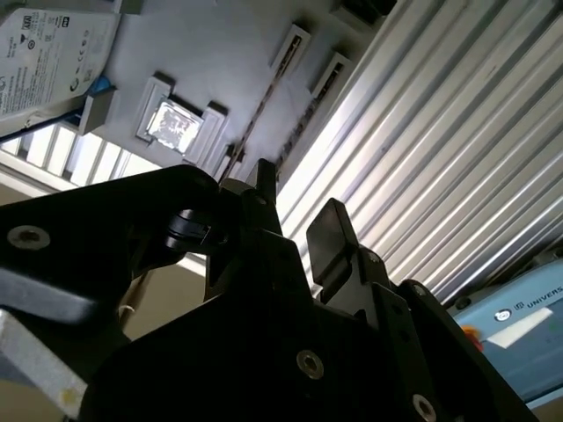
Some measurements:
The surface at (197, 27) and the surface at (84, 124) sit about 0.110 m from each other.
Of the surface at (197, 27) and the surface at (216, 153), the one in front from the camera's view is the surface at (197, 27).
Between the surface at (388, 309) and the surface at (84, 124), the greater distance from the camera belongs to the surface at (84, 124).
